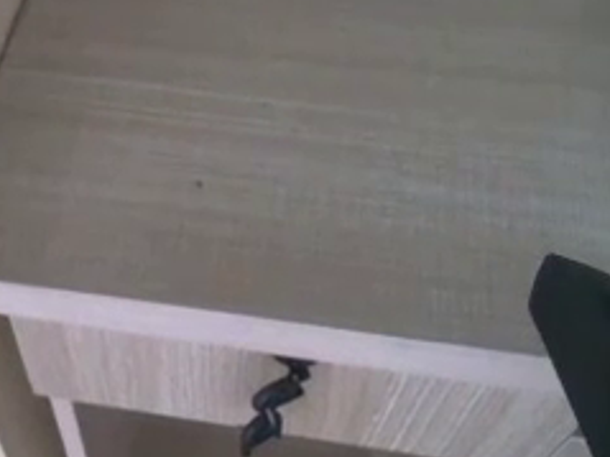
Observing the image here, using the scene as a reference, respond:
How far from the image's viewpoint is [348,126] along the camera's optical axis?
45.5 cm

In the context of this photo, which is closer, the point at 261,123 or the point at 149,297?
the point at 149,297

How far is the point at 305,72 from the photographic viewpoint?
0.476 meters

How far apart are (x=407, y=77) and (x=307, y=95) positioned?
56 millimetres

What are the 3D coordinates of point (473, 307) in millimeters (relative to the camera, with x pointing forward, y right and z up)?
(395, 73, -36)

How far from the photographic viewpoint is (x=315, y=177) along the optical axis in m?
0.430

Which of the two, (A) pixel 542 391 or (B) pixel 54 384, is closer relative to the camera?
(A) pixel 542 391

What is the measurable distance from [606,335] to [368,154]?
327mm

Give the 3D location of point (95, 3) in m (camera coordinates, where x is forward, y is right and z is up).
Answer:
(0.490, -0.121, 0.131)

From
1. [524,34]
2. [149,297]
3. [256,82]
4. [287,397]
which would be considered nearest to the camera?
[149,297]

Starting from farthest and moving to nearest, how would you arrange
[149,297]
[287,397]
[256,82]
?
[256,82] → [287,397] → [149,297]

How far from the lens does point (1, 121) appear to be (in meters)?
0.426

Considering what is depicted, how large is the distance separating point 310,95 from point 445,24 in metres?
0.099

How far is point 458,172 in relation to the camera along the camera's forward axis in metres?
0.444

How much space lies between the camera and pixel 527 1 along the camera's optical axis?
53.4 centimetres

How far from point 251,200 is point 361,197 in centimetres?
5.3

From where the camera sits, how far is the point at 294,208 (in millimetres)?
417

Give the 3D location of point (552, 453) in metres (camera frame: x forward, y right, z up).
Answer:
(0.495, 0.137, -0.127)

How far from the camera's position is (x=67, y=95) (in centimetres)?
44.3

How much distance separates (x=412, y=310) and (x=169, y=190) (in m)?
0.128

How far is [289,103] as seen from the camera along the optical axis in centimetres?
45.9

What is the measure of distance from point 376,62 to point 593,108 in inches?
4.45
